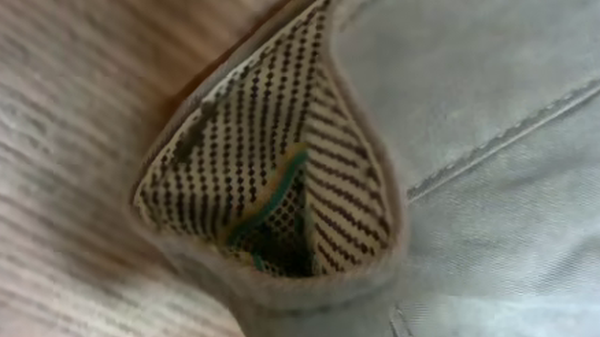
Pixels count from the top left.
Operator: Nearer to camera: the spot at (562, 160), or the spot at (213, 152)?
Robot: the spot at (213, 152)
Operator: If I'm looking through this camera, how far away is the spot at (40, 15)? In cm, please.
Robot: 6.7 cm
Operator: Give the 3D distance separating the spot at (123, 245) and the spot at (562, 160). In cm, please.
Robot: 9.8 cm
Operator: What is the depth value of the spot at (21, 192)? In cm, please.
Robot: 7.8 cm
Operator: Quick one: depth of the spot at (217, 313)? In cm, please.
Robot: 9.7 cm
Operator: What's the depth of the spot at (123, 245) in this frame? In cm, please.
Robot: 8.6 cm
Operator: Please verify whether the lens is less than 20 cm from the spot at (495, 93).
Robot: yes
